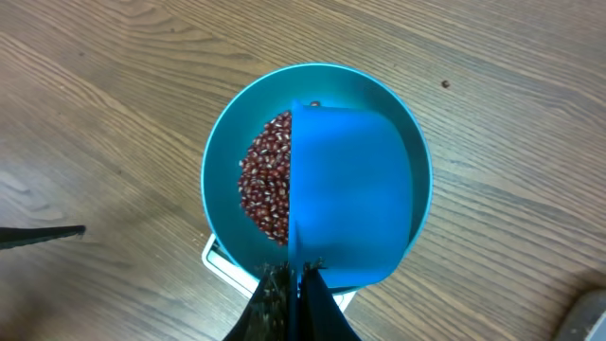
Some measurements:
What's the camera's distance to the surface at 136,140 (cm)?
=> Roughly 37 cm from the viewpoint.
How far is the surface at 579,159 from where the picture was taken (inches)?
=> It's roughly 11 in from the lens.
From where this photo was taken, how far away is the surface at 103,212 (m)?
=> 0.37 m.
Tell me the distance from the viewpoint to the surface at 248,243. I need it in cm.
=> It's about 24 cm away.
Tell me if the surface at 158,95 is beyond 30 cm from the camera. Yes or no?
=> yes
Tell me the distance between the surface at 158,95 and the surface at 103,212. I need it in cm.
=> Best guess: 16 cm.
